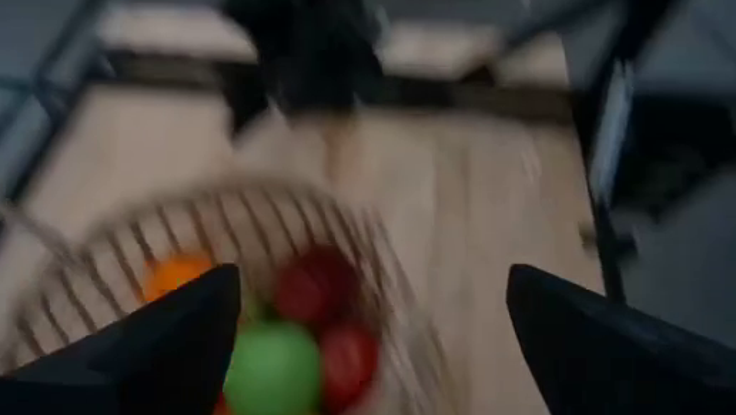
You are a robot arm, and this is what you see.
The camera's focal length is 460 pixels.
i need the depth for the point at (57, 16)
Close to 222.4 cm.
How far back from the lens is the point at (67, 133)?
Roughly 64.9 cm from the viewpoint.
From the camera, how far is the point at (619, 367)?
It's about 7.4 cm away.
Could you estimate how far the point at (24, 184) is from the camera?
Its depth is about 58.9 cm.
